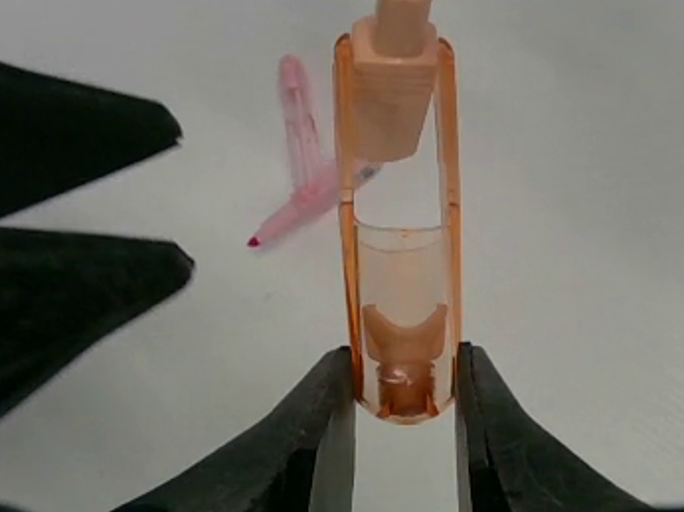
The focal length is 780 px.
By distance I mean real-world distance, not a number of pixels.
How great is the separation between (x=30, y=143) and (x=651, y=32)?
10.65 inches

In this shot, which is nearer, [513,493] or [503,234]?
[513,493]

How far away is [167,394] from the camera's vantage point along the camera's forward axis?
425 mm

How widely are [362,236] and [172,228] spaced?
11.79 inches

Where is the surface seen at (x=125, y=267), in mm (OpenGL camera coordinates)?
(-49, -3, -187)

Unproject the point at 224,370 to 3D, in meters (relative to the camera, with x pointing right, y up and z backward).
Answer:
(-0.060, -0.059, -0.414)

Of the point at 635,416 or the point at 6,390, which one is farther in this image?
the point at 635,416

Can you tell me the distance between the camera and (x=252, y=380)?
407 mm

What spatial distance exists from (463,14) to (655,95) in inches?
4.12

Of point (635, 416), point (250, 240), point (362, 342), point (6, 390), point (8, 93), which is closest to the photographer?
point (362, 342)

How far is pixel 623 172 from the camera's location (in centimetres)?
34.6

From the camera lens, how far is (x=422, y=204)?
15.08 inches

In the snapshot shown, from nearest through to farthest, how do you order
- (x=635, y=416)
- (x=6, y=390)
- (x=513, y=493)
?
(x=513, y=493)
(x=6, y=390)
(x=635, y=416)

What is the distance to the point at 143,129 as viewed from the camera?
23.0cm

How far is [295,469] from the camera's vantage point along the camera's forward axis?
0.090 metres

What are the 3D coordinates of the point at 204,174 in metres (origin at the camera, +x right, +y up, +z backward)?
(-0.073, 0.044, -0.435)

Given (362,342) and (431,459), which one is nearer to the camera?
(431,459)

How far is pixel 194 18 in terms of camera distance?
0.453 metres

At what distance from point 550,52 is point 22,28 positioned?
1.069 feet

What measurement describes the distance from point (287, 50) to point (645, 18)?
0.185 m

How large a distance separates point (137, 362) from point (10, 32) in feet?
0.747

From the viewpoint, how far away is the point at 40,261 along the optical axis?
7.03 inches

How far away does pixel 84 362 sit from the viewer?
0.449m
